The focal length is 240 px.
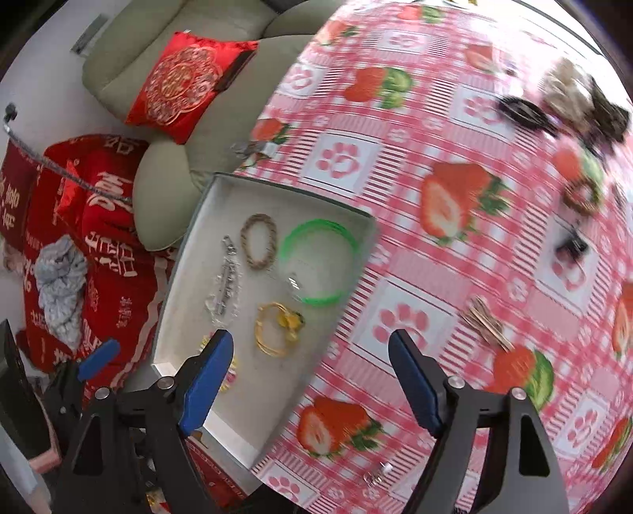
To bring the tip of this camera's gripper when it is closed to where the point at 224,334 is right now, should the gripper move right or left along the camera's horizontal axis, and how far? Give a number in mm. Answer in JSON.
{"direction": "left", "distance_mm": 41}

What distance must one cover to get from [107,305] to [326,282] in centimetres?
105.5

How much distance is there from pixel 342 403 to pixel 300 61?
439 mm

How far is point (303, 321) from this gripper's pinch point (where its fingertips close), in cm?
9.4

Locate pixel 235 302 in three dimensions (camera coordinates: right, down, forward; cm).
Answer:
(-8.3, 3.6, 26.0)

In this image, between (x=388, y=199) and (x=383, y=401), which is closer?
(x=383, y=401)

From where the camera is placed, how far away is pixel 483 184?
16.6 centimetres

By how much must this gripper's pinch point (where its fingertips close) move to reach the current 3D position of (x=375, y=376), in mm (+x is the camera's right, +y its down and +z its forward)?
(56, 56, 62)

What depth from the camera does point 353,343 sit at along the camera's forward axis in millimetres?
204

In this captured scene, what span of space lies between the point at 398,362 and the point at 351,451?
0.165 metres

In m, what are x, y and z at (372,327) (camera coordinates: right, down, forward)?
(0.053, 0.049, 0.198)

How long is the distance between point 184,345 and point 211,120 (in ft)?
1.842

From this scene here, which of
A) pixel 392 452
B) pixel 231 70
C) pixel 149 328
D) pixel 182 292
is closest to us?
pixel 392 452

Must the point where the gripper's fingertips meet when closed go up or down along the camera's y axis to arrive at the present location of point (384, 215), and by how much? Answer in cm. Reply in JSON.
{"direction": "up", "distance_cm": 8.5}

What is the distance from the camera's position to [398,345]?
3.88 inches

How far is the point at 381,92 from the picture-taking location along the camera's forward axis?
220mm

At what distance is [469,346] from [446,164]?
0.161 metres

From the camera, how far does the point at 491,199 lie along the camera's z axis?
0.162 m

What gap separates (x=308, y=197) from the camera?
21.3 cm

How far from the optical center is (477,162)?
0.170m

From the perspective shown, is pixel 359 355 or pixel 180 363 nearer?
pixel 359 355

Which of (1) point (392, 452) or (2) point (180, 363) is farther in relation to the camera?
(2) point (180, 363)

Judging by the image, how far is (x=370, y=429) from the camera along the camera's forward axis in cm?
18.4

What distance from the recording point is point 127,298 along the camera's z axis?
82.2 cm

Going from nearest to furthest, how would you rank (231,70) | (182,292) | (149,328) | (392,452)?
(392,452), (182,292), (231,70), (149,328)

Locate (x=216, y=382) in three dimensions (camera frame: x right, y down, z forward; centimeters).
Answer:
(-3.9, 4.7, 8.9)

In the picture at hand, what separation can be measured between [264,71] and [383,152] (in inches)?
19.09
